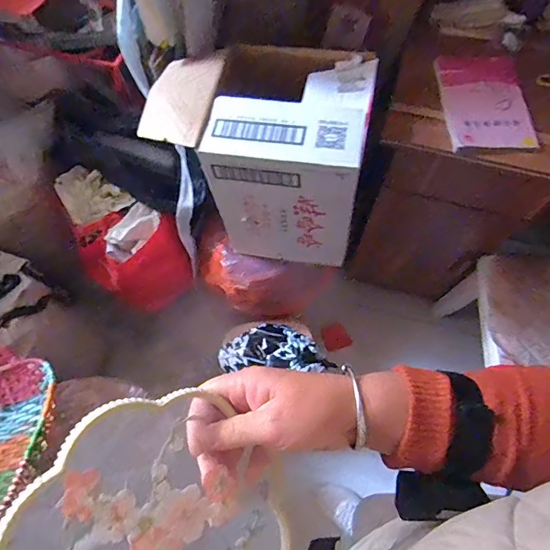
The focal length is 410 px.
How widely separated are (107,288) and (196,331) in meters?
0.285

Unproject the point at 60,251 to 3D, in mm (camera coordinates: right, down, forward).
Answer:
(-528, -59, 1016)

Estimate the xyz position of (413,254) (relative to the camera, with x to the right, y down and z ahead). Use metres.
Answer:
(0.375, -0.056, 1.115)

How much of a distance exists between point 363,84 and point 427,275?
25.39 inches

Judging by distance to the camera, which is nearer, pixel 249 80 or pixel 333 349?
pixel 249 80

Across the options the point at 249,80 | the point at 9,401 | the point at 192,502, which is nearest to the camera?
the point at 192,502

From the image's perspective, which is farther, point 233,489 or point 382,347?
point 382,347

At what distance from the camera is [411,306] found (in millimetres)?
1269

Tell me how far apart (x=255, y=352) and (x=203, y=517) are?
0.693m

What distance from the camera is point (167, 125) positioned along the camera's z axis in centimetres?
67.1

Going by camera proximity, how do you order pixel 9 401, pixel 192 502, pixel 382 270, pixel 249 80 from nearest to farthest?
pixel 192 502, pixel 249 80, pixel 9 401, pixel 382 270

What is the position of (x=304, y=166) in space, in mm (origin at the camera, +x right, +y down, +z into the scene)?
(45, -166, 627)

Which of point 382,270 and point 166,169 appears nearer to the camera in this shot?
point 166,169

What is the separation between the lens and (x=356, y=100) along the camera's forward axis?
2.197ft

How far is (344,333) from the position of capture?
1.296m

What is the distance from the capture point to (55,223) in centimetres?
100.3

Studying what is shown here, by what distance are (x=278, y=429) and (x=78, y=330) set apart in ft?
2.998

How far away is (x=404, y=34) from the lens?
0.747 m

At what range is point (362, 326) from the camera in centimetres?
130.0

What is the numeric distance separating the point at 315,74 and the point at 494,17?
0.366 metres

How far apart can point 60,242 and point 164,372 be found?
45.5 centimetres

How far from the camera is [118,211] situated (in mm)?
950

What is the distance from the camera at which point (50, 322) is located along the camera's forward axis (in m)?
0.982
